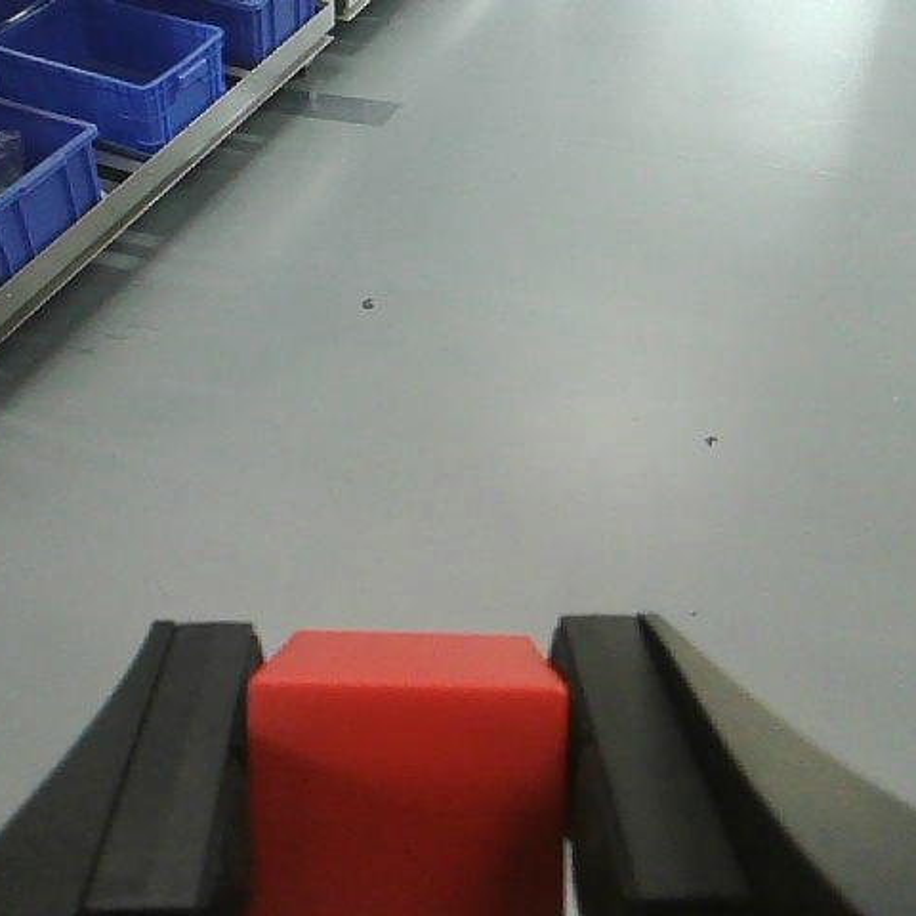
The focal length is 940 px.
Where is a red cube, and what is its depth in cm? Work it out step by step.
Position in the image: (409, 752)
Opposite edges: (250, 773), (563, 773)
Size in the image = 563 - 250 = 313 px
Physical size ≈ 3.5 cm
Depth = focal length · physical size / size in the image = 940 · 3.5 / 313 = 10.5 cm
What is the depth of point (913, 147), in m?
2.15
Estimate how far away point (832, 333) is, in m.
1.71
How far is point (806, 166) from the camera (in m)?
2.14
